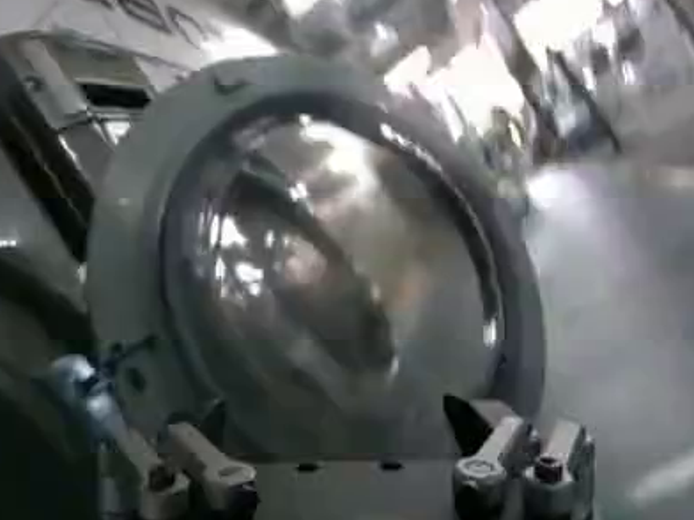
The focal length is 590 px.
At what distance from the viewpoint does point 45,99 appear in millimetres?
672

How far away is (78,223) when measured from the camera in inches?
26.61

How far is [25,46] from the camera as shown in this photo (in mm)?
690

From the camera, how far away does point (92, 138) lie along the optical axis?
2.304ft

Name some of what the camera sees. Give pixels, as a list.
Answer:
- door (146, 244)

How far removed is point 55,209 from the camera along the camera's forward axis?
67.5 cm

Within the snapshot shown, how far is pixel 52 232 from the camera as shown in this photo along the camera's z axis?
54.8 cm

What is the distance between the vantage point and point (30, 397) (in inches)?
17.44
